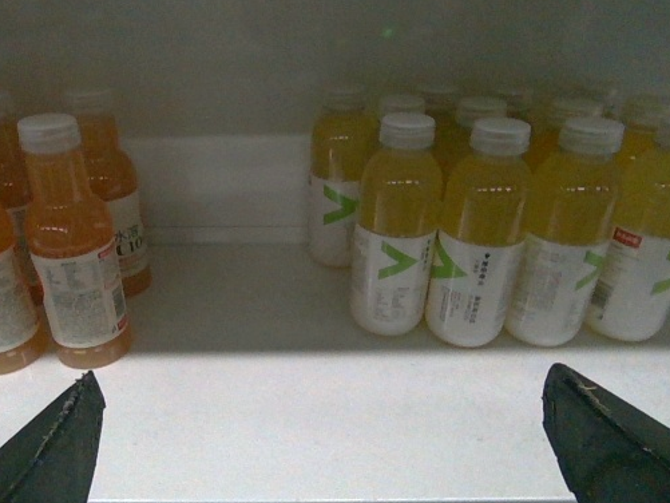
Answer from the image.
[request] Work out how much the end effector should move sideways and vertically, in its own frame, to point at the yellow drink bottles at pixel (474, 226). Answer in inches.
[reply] Right 5.6 inches, then down 3.9 inches.
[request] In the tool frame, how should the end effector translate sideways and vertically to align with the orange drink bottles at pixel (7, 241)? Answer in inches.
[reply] Left 7.9 inches, then down 4.3 inches.
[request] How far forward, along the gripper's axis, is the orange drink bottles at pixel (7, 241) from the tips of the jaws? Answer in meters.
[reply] Approximately 0.281 meters.
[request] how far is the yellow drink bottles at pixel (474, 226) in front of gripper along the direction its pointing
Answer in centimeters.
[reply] Approximately 28.6 centimeters.
